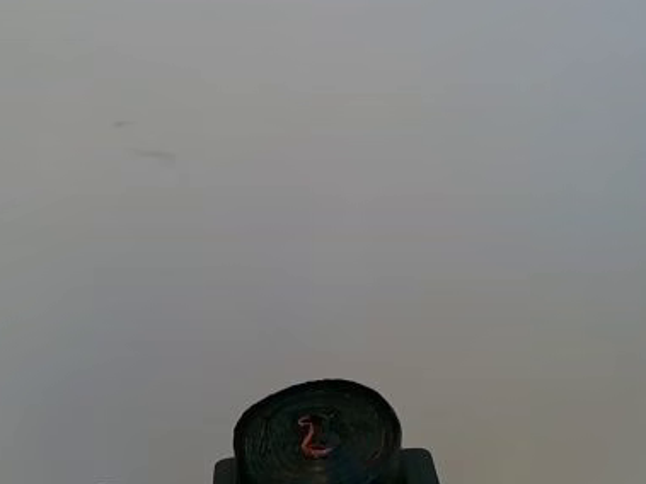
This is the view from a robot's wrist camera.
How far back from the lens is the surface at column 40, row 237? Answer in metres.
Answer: about 0.564 metres
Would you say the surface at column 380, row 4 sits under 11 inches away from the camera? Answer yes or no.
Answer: no
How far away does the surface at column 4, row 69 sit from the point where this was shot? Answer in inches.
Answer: about 21.8 inches
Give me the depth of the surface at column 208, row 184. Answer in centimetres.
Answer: about 50.0 centimetres
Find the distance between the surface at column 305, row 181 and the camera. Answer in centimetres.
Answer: about 47.0 centimetres
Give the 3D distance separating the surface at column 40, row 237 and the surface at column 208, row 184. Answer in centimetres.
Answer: about 17.3 centimetres
